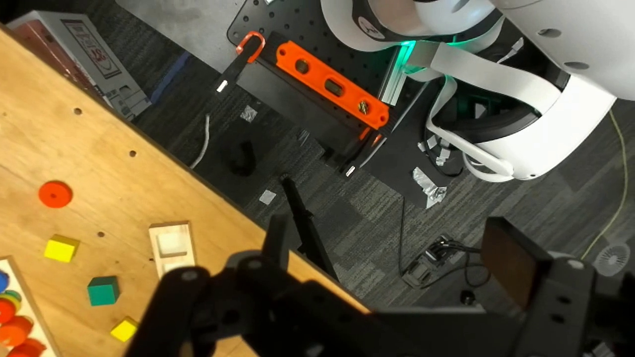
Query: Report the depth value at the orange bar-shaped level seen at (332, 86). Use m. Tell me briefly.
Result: Looks like 0.55 m.
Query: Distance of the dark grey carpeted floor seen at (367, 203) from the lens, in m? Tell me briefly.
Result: 1.63 m or so.
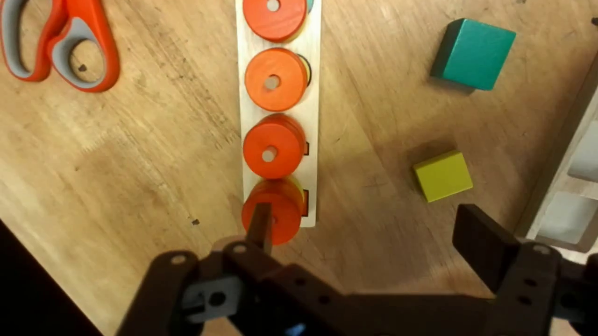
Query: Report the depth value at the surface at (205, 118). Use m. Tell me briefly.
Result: Looks like 0.24 m.
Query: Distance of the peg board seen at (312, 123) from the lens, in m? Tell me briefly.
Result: 0.23 m or so.
